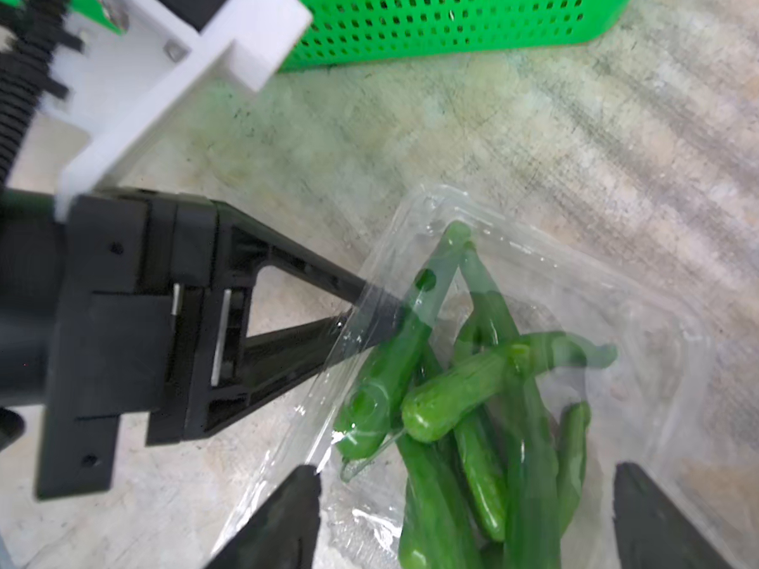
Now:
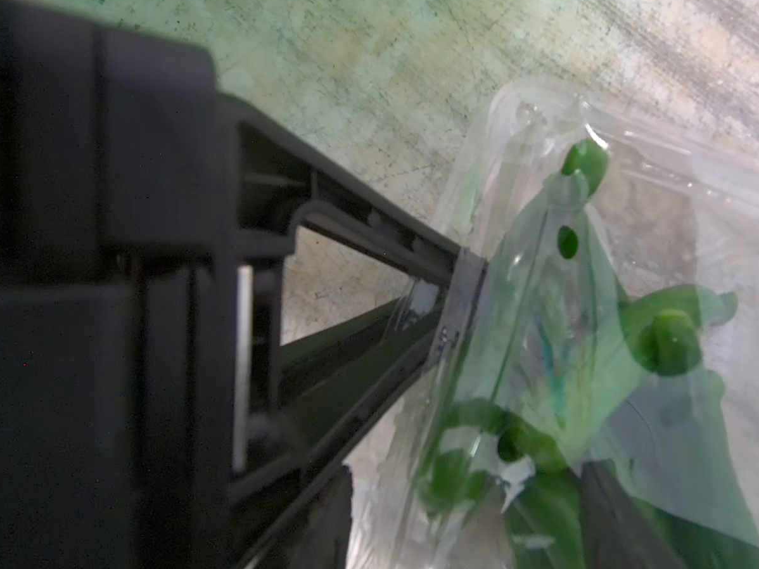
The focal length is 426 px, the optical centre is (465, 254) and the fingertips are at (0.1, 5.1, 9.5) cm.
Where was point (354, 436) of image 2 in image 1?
[284, 387]
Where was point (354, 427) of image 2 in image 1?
[283, 382]
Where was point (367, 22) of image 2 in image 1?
[395, 116]
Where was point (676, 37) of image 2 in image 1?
[629, 137]
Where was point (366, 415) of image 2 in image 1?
[294, 377]
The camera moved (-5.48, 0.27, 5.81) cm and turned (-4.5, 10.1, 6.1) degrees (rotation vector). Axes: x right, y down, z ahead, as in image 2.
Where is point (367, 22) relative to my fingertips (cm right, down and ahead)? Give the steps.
In image 1: (395, 116)
Lens distortion: small
Corrected for the turn = (395, 116) rotated by (4.5, -10.1, -6.1) degrees = (294, 83)
Shift in x = 294 − 367 = -73 px
Pixels from centre = 294 − 465 = -171 px
Depth = (focal length × move right − pixels from centre × move ahead) ÷ shift = (426 × (-5.48) − (-171) × 5.81) ÷ (-73) = (-2334.48 − (-993.51)) ÷ (-73) = -1340.97 ÷ (-73) = 18.4 cm
Right of the camera ≈ -4.2 cm
Down from the camera ≈ -9.3 cm
From the fingertips = (right, down, depth) − fingertips = (-4.2, -9.3, 18.4) − (0.1, 5.1, 9.5) = (-4.3, -14.4, 8.9) cm
Between the fingers? no
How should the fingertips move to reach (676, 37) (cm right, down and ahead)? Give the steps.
In image 1: (629, 137)
Lens distortion: small
Corrected for the turn = (629, 137) rotated by (4.5, -10.1, -6.1) degrees = (536, 94)
Shift in x = 536 − 676 = -140 px
Pixels from centre = 536 − 465 = 71 px
Depth = (focal length × move right − pixels from centre × move ahead) ÷ shift = (426 × (-5.48) − 71 × 5.81) ÷ (-140) = (-2334.48 − 412.51) ÷ (-140) = -2746.99 ÷ (-140) = 19.6 cm
Right of the camera ≈ 9.7 cm
Down from the camera ≈ -9.3 cm
From the fingertips = (right, down, depth) − fingertips = (9.7, -9.3, 19.6) − (0.1, 5.1, 9.5) = (9.6, -14.4, 10.1) cm
Between the fingers? no
